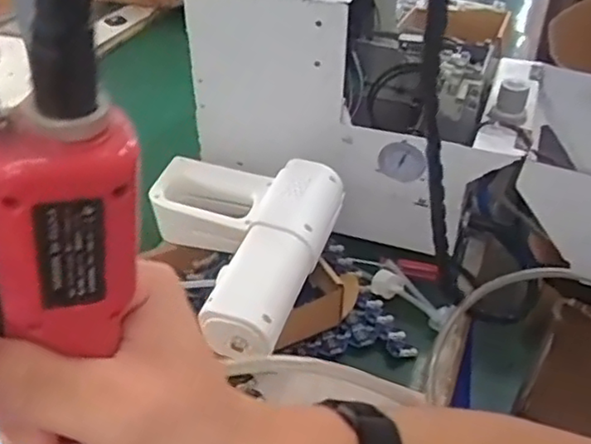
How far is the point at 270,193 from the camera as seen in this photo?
0.617 meters

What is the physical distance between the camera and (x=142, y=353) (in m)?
0.207

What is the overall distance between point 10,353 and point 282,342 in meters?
0.438

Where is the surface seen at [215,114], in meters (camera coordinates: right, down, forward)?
(-0.089, -0.118, 0.700)

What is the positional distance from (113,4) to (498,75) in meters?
0.923

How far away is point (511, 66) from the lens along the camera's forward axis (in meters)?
0.777

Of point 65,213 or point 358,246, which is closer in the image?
point 65,213

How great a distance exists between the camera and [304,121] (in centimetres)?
67.3

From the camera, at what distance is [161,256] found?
65.6 centimetres

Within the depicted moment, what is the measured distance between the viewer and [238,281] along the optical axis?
0.524 metres

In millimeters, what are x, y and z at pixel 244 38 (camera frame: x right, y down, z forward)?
(-51, -181, 628)

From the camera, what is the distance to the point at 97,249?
6.72 inches

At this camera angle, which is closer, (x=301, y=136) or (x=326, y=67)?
(x=326, y=67)

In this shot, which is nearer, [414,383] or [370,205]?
[414,383]

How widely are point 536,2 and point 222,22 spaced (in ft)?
3.307

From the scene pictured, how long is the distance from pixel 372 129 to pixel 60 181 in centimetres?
51.9

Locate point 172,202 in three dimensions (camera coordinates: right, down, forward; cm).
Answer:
(-12.2, -1.9, 62.4)

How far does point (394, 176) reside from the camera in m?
0.676

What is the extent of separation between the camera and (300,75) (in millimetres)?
637

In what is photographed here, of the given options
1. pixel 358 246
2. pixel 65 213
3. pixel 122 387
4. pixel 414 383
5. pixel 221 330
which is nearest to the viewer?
pixel 65 213

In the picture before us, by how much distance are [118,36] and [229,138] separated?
706mm

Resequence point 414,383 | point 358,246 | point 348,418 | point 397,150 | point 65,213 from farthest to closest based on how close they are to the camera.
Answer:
point 358,246 → point 397,150 → point 414,383 → point 348,418 → point 65,213

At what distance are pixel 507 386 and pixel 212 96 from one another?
3.958ft
